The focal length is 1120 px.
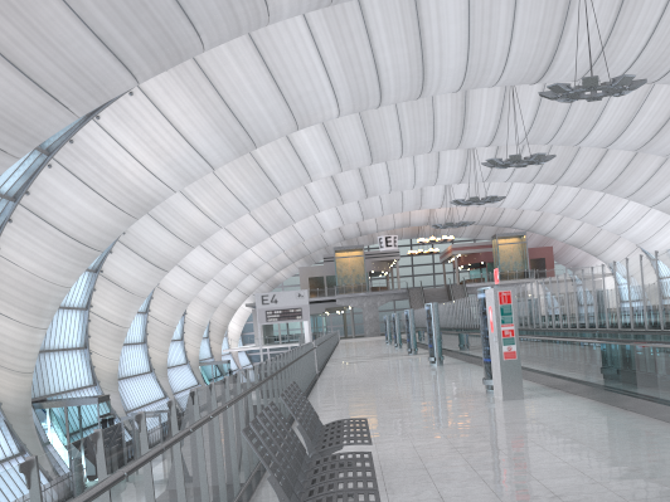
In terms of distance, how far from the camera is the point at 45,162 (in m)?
44.0

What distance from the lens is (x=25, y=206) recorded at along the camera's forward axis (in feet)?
148

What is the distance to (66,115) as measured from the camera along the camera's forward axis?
32.2 m

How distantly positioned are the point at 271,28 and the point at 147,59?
478 inches

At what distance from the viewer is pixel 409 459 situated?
36.7 ft

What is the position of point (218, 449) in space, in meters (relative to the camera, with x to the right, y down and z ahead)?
(-0.88, 1.51, 8.48)

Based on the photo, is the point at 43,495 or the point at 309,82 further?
the point at 309,82

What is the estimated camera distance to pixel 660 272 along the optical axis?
706 inches

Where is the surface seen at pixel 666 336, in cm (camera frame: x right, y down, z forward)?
(512, 131, 1688)

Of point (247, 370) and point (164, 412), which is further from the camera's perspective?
point (247, 370)

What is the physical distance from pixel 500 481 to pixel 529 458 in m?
1.32

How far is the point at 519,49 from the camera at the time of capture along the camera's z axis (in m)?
47.1

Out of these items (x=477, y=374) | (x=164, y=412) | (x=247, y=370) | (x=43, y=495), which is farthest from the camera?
(x=477, y=374)

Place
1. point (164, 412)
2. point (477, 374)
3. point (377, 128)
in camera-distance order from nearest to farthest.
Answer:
point (164, 412), point (477, 374), point (377, 128)

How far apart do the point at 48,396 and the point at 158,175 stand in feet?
48.4

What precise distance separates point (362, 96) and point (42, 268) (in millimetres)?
15346

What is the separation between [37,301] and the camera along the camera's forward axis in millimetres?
48313

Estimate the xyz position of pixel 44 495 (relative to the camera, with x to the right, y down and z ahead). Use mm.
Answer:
(-988, 835, 3847)

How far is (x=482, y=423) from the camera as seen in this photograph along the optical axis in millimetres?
14262

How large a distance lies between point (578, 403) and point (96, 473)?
12.2 meters

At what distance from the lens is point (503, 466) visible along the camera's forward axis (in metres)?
10.1

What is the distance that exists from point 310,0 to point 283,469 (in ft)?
91.0
